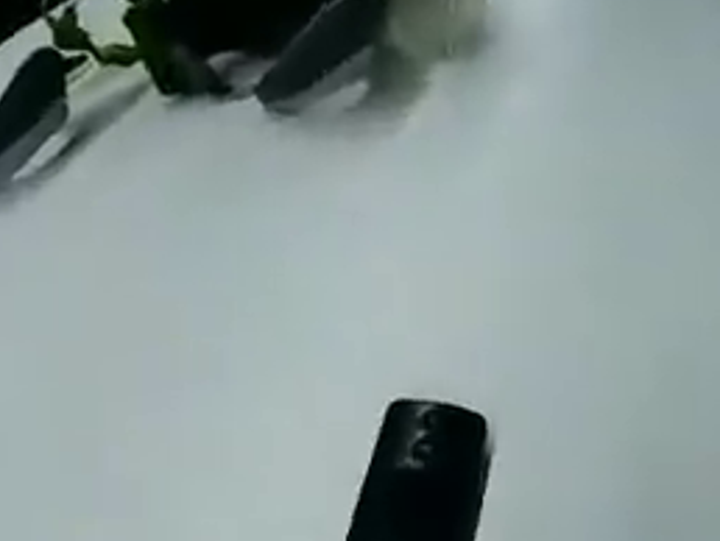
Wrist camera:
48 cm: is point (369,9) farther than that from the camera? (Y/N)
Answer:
N
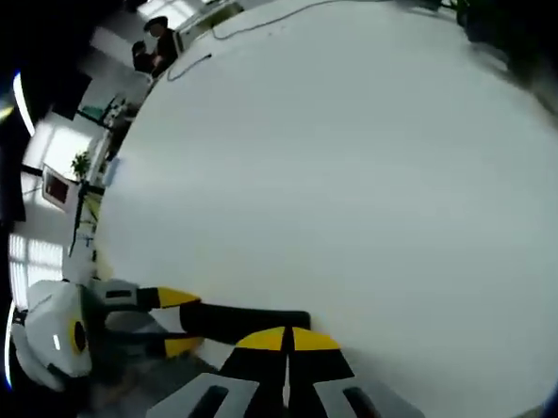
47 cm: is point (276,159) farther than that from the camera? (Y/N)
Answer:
N
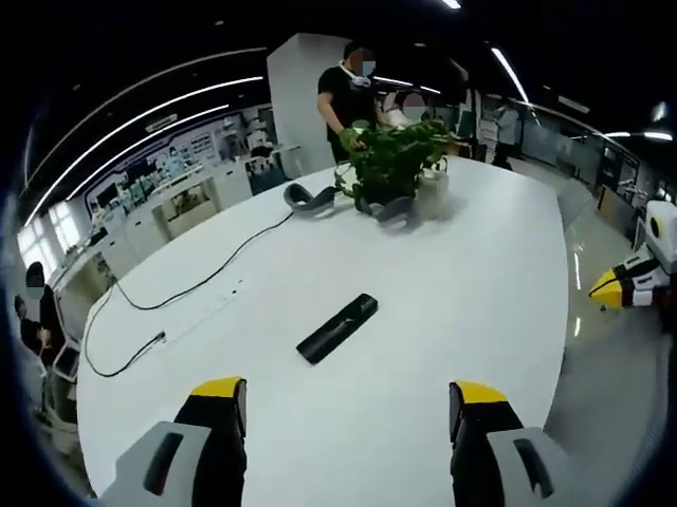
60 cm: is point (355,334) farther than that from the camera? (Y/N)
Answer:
N
